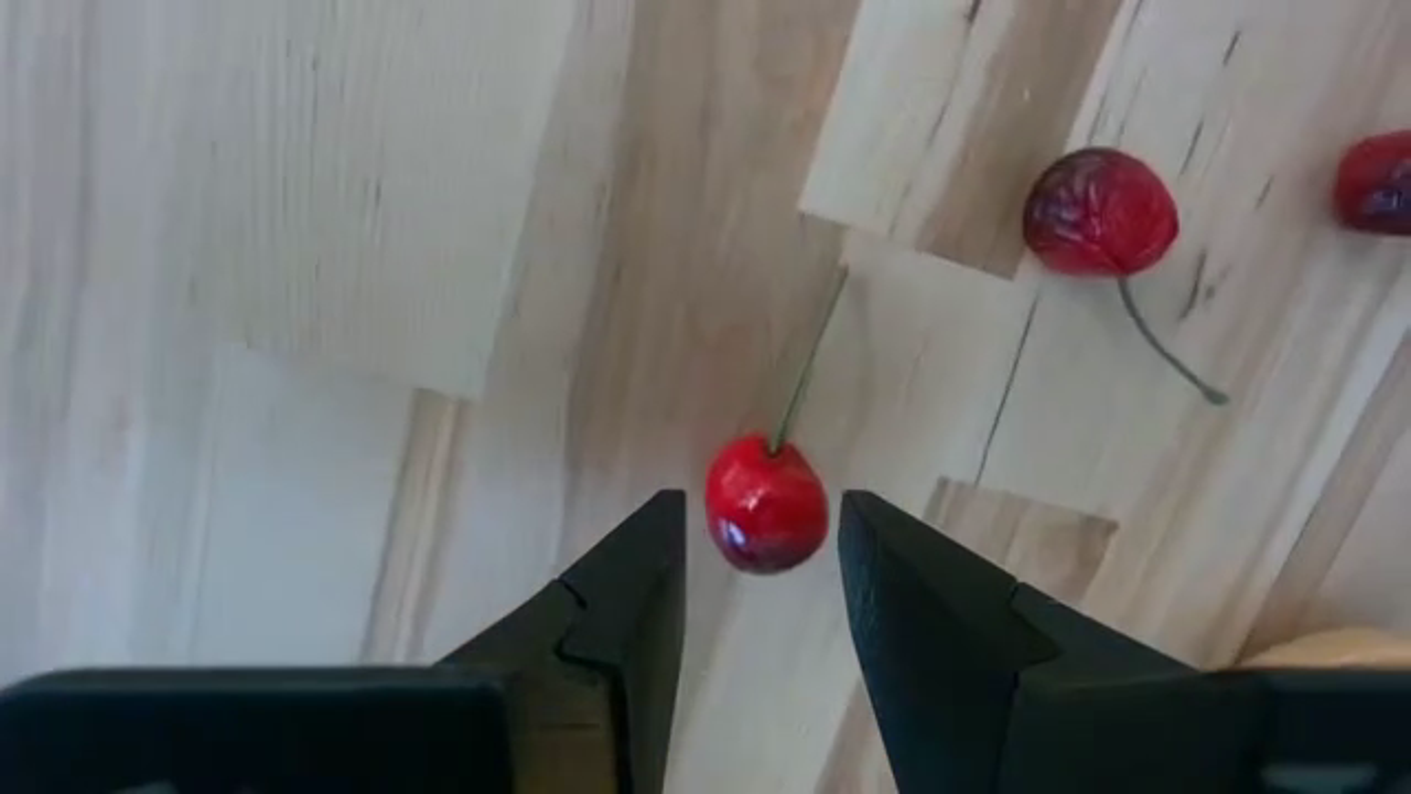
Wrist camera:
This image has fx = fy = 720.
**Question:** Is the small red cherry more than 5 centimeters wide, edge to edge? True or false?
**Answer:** false

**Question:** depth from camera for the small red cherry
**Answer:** approx. 11.3 centimeters

